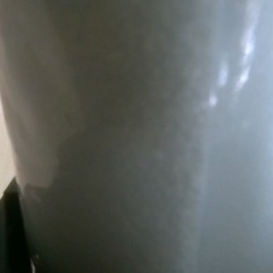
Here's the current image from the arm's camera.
Query: Could you tell me how far apart the spot at pixel 113,132 and the spot at pixel 117,230 really are? Round it.
Result: approximately 2 centimetres
Query: Tell me the distance from the camera to the bag located at 162,148. Round it.
Result: approximately 5 centimetres
Query: I'd like the distance from the camera to the spot at pixel 113,132. Round it.
Result: approximately 5 centimetres
Query: Depth reading at the spot at pixel 132,251? Round it.
Result: approximately 6 centimetres
Query: Along the viewing direction, how far away is the spot at pixel 137,113? Round it.
Result: approximately 5 centimetres
Query: What's the camera depth reading for the spot at pixel 156,214? Round it.
Result: approximately 6 centimetres
Query: Taking 10 centimetres as the threshold, is the spot at pixel 117,230 beyond it from the camera?
Result: no
Query: How long would a straight line from the spot at pixel 129,235 to the bag located at 162,148 be? Round it.
Result: approximately 2 centimetres
